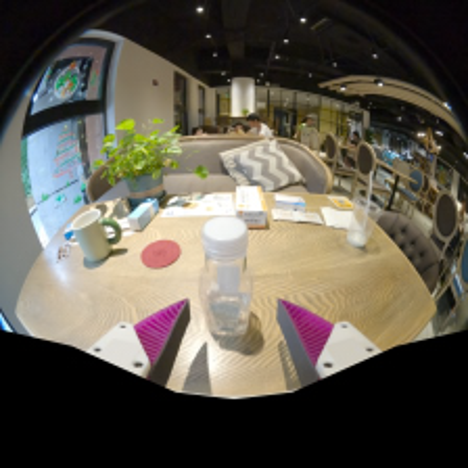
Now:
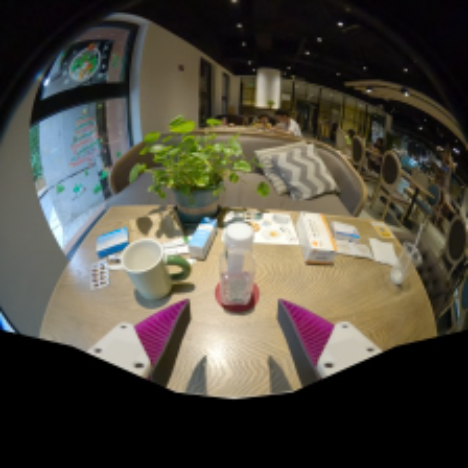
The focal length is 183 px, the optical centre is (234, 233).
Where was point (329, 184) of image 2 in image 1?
[293, 176]
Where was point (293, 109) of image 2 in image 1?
[270, 116]
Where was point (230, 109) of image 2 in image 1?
[207, 121]
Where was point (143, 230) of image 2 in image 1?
hidden
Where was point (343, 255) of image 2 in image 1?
[283, 221]
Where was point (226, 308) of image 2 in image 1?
[148, 264]
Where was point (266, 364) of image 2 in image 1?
hidden
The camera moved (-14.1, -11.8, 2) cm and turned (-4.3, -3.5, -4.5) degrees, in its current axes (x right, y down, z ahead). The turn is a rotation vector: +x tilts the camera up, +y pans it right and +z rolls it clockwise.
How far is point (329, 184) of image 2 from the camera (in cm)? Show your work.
Same point in image 1: (293, 176)
Lens distortion: too large to triangulate
Estimated depth ≈ 114.6 cm
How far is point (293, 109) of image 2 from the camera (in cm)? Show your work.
Same point in image 1: (270, 116)
Lens distortion: too large to triangulate
Estimated depth ≈ 470.1 cm
